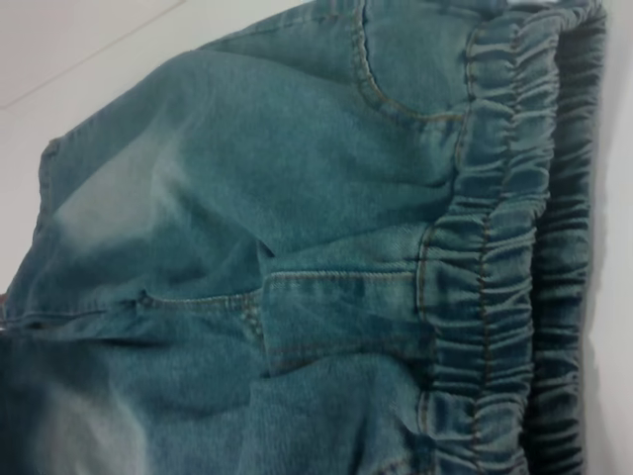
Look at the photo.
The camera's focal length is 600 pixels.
Q1. What depth does the camera see the waistband seen at (504, 248) at?
A1. 23.1 centimeters

Q2. What's the distance to the spot at pixel (604, 303) from the camera position?
A2. 22.0 centimeters

Q3. Could you estimate how far the spot at pixel (267, 159) is from the camera?
A3. 32.6 centimeters

